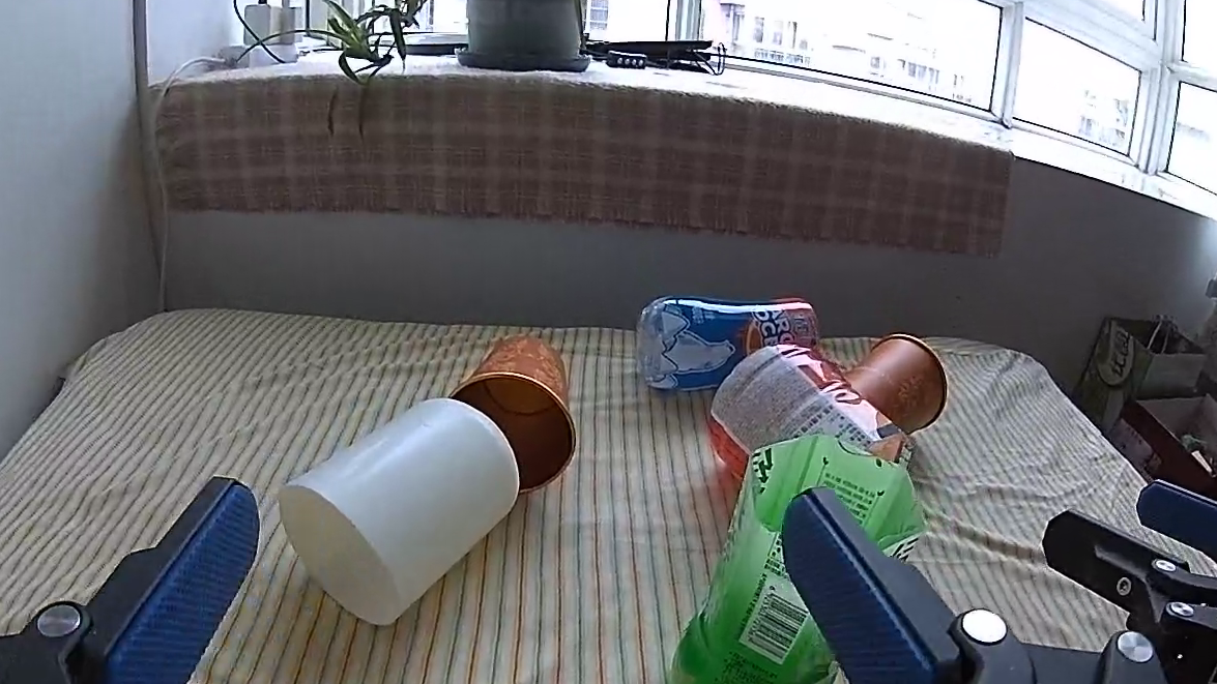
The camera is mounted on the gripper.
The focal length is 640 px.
To crop this photo so the copper cup at (900, 375) stays in but the white cup at (382, 519) is cut off, which side should I trim from, right or left?
left

In top-left-origin pixel coordinates, is the y of the white cup at (382, 519) minus the y of the copper cup at (900, 375) negative or positive?
positive

Which way should the gripper drift, right or left, to steer clear of the copper cup at (900, 375)?
left

If the copper cup at (900, 375) and the white cup at (382, 519) swapped places, would the copper cup at (900, 375) look smaller to the camera afterward?
no

